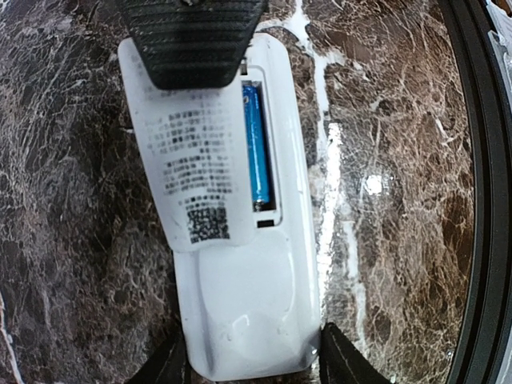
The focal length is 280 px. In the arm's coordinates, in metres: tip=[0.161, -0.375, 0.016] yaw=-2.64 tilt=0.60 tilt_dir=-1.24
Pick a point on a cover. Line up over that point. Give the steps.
Cover: pixel (188, 152)
Where the gripper would land: (255, 338)
Error right in the image ≈ -0.018 m
Error up in the image ≈ 0.056 m
Image right, in the arm's axes = (cos(yaw), sin(yaw)) = (cos(-2.64), sin(-2.64)) = (-0.877, -0.481)
Image up, in the arm's axes = (-sin(yaw), cos(yaw)) = (0.481, -0.877)
Move = error right × image right + error up × image up = -0.018 × (-0.877, -0.481) + 0.056 × (0.481, -0.877) = (0.043, -0.040) m
Target = tip + move = (0.161, -0.375) + (0.043, -0.040) = (0.204, -0.415) m
Distance to move = √(0.043² + (-0.040)²) = 0.059 m
Lined up before moving (within 0.02 m)? 0.059 ≥ 0.02, so no
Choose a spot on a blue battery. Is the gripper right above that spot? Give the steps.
Blue battery: pixel (258, 148)
Where the gripper would land: (255, 338)
Error right in the image ≈ 0.001 m
Error up in the image ≈ 0.068 m
Image right, in the arm's axes = (cos(yaw), sin(yaw)) = (cos(-2.64), sin(-2.64)) = (-0.877, -0.481)
Image up, in the arm's axes = (-sin(yaw), cos(yaw)) = (0.481, -0.877)
Move = error right × image right + error up × image up = 0.001 × (-0.877, -0.481) + 0.068 × (0.481, -0.877) = (0.032, -0.060) m
Target = tip + move = (0.161, -0.375) + (0.032, -0.060) = (0.193, -0.435) m
Distance to move = √(0.032² + (-0.060)²) = 0.068 m
Lined up (within 0.02 m)? 0.068 ≥ 0.02, so no
